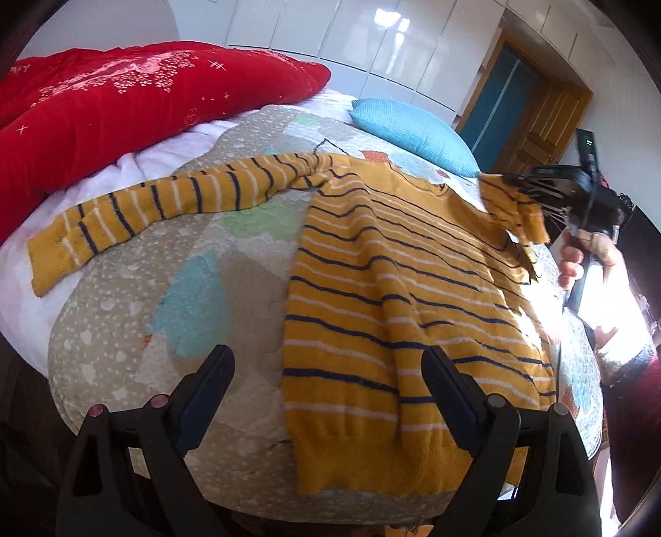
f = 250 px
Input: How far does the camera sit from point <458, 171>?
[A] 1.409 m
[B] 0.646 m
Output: B
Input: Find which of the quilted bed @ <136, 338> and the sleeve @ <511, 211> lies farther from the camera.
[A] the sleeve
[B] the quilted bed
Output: A
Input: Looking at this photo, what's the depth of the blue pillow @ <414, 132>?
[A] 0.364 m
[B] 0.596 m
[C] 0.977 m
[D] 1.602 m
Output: B
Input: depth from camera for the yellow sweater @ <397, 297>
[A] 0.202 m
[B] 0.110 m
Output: A
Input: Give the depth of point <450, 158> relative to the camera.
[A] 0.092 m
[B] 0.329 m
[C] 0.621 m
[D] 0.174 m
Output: C
